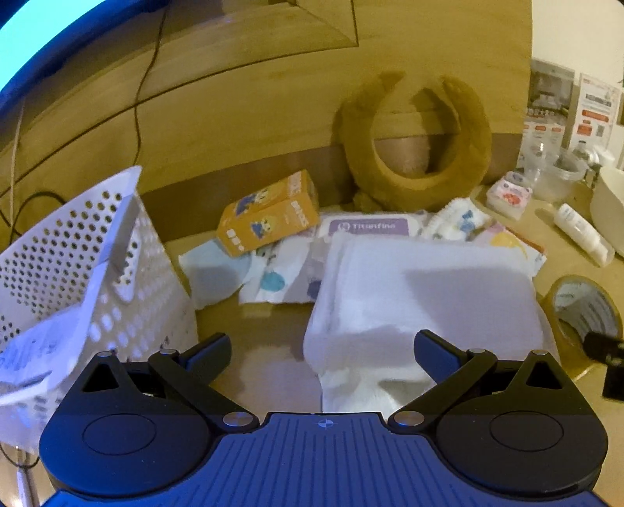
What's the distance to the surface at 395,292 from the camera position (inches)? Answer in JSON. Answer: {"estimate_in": 7.8}
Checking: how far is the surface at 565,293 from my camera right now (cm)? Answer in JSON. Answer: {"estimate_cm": 19.4}
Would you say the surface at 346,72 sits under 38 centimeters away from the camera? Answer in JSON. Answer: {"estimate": true}
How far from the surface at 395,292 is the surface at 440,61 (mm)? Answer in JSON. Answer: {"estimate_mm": 273}
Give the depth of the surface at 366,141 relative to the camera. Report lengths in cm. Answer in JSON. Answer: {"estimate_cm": 29.3}
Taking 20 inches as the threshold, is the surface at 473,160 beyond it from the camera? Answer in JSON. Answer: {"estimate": false}
